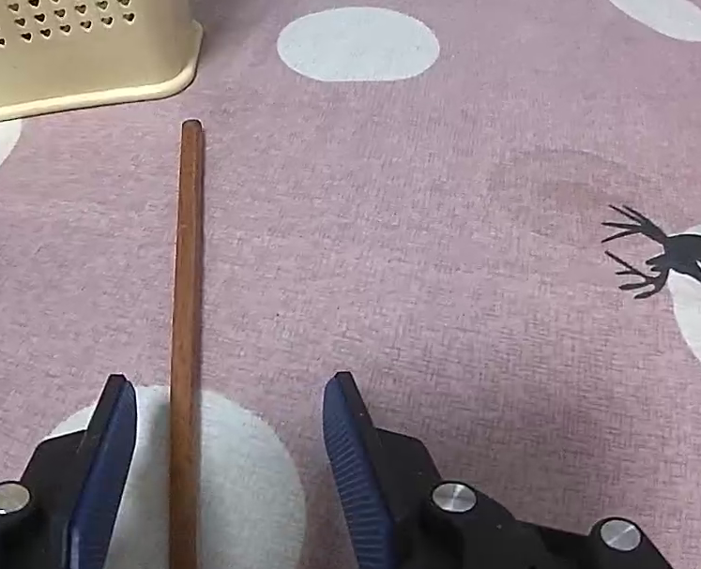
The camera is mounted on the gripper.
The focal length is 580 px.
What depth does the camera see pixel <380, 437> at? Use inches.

4.0 in.

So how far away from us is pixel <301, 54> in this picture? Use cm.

23.2 cm.

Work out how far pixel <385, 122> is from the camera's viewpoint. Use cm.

20.3 cm.

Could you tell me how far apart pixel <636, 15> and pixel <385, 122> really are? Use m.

0.179 m.

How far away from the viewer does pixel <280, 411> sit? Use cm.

13.9 cm.

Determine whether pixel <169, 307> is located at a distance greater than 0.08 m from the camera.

Yes.

